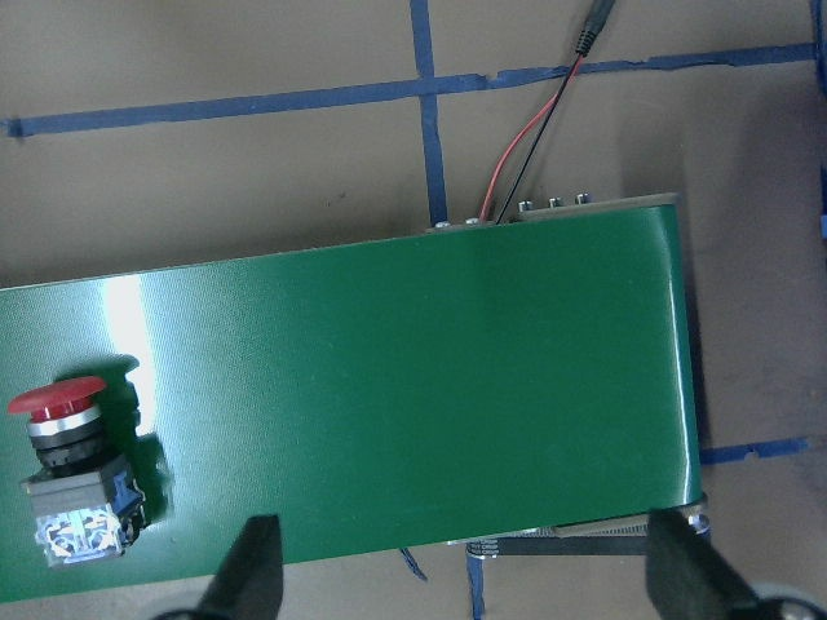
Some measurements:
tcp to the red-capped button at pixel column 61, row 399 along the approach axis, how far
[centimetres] around 10.7 centimetres
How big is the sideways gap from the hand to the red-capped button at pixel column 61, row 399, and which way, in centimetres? left: 17.0 centimetres
